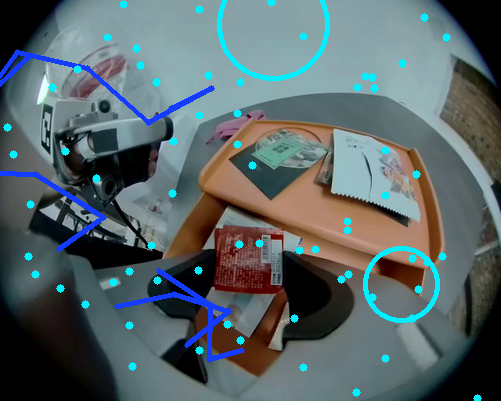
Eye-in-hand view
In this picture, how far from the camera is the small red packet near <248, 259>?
It's 8.7 cm away.
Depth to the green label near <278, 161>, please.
About 11.0 cm from the camera.
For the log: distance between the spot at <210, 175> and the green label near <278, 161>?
That's roughly 7.3 cm.
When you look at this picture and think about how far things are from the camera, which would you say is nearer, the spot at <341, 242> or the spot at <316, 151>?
Should be the spot at <341, 242>.
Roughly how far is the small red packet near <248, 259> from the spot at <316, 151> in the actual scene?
11.9 cm or so.
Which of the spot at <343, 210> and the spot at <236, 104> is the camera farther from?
It's the spot at <236, 104>.
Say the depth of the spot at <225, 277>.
Roughly 8.3 cm from the viewpoint.
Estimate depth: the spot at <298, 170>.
It's 9.9 cm away.
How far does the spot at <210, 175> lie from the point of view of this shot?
Its depth is about 12.5 cm.
